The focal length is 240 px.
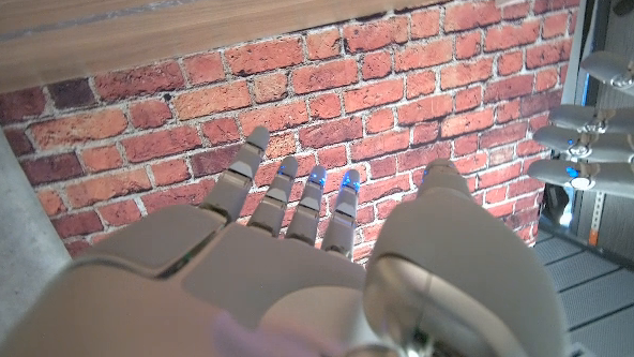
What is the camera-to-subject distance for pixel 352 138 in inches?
26.86

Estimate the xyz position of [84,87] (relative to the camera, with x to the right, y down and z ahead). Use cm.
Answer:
(-51.9, -18.7, 53.9)

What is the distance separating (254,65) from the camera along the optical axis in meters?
0.586

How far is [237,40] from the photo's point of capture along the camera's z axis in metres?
0.537

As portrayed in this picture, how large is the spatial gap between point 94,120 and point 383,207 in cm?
79.2

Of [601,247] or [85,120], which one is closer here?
[85,120]

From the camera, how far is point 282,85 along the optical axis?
0.608 meters

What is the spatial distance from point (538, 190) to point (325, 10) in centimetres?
96.6

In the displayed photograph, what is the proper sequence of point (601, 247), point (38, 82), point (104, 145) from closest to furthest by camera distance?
1. point (38, 82)
2. point (104, 145)
3. point (601, 247)

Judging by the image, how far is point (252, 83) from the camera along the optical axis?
596mm

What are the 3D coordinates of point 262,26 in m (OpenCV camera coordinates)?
(-0.111, -0.288, 0.495)

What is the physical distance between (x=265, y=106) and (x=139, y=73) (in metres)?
0.284

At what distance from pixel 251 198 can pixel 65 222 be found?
45.8 cm

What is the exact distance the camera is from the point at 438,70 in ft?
2.213

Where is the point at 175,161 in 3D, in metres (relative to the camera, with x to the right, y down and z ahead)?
(-0.365, -0.040, 0.617)

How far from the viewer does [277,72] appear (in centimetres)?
59.9

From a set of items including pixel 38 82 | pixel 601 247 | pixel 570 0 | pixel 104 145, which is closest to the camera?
pixel 38 82

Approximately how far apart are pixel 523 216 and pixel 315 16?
3.256ft

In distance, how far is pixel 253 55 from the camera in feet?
1.900

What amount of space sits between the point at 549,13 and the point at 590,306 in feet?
3.596

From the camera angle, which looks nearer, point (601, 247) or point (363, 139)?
point (363, 139)

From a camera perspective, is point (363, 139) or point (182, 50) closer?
point (182, 50)

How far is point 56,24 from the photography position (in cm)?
30.5
